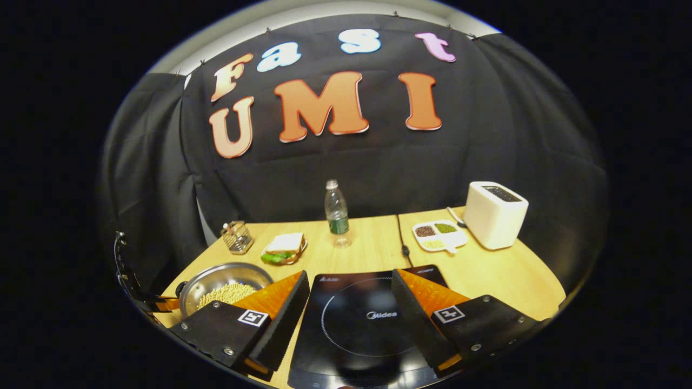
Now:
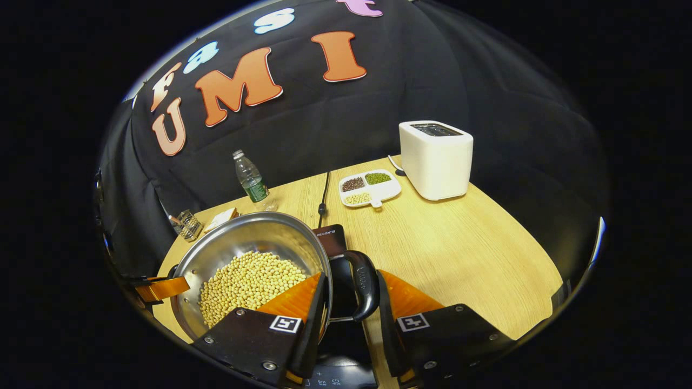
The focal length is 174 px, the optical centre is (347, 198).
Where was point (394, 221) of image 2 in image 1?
[464, 264]
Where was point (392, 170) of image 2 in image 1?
[455, 222]
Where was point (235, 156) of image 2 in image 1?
[329, 186]
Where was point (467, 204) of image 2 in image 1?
[513, 253]
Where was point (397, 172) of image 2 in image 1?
[458, 223]
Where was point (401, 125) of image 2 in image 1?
[472, 184]
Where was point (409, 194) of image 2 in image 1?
[472, 243]
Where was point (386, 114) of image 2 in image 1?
[451, 167]
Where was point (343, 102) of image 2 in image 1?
[419, 151]
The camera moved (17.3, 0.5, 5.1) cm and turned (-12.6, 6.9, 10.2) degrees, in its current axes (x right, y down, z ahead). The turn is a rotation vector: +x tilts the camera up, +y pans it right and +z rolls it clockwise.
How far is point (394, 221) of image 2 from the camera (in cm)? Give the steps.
Same point in image 1: (464, 264)
Lens distortion: too large to triangulate
Depth ≈ 32.8 cm
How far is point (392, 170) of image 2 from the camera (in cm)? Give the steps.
Same point in image 1: (455, 222)
Lens distortion: too large to triangulate
Depth ≈ 50.1 cm
